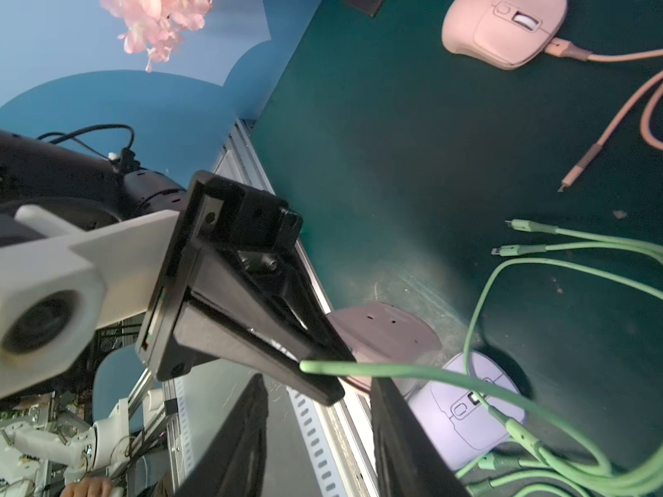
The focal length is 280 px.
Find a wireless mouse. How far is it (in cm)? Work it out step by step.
Pixel: (501, 32)
Edges: (442, 35), (554, 35)
Size in pixels = 554 − 442 = 112 px
Real size ≈ 9.9 cm
Distance = focal length × real size ÷ size in pixels = 280 × 9.9 ÷ 112 = 24.8 cm
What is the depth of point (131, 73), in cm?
50.1
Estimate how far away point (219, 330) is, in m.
0.119
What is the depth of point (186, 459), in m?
0.584
